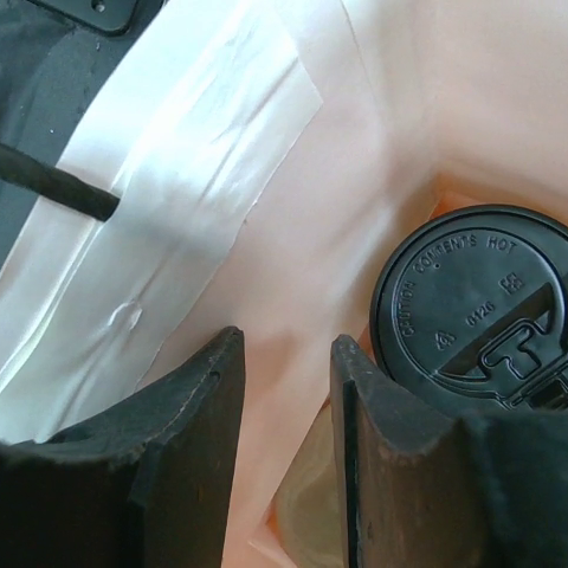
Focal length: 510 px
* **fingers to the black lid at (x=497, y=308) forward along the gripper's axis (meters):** 0.024
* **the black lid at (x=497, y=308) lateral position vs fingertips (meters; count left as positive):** -0.073
